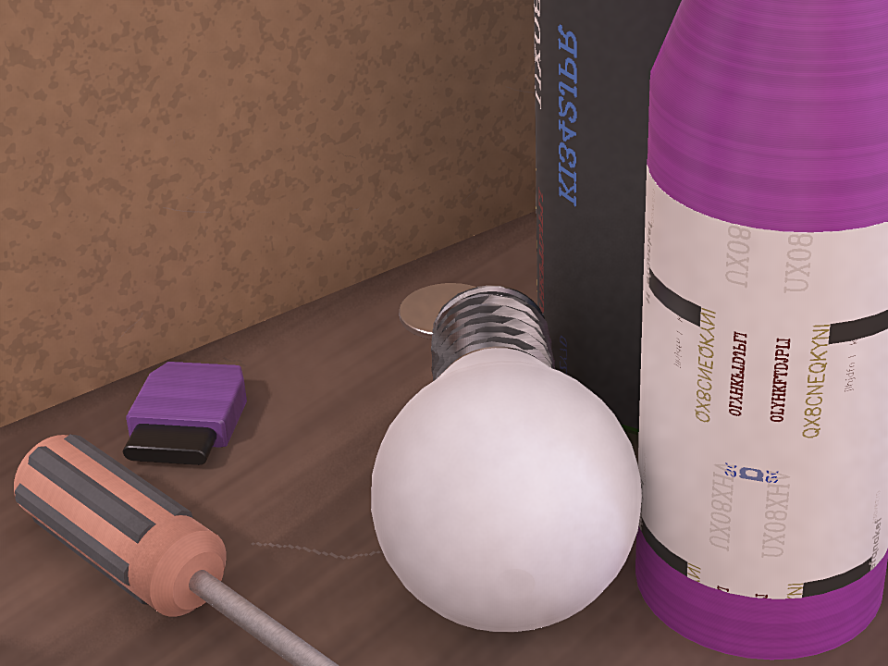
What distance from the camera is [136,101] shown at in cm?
35.7

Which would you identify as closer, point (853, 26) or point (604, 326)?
point (853, 26)

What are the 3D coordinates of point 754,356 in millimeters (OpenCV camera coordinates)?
(51, 4, 264)

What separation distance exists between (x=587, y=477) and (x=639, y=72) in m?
0.08

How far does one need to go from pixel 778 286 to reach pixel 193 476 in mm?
150

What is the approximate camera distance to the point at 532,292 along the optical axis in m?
0.41

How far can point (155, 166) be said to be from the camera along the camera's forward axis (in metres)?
0.37

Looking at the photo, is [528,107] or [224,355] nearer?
[224,355]

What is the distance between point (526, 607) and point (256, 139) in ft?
0.48

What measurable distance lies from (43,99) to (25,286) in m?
0.04

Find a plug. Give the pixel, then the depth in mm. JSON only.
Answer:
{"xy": [185, 413], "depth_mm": 360}

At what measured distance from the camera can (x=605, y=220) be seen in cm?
33.0

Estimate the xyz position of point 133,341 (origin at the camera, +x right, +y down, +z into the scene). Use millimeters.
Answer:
(-74, 2, 384)

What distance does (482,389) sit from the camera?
288 mm

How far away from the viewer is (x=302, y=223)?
1.313ft

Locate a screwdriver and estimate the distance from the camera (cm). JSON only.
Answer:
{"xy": [140, 538], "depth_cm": 30.7}

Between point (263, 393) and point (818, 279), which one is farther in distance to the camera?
point (263, 393)

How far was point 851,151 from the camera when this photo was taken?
242mm

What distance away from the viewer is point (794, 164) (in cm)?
24.4
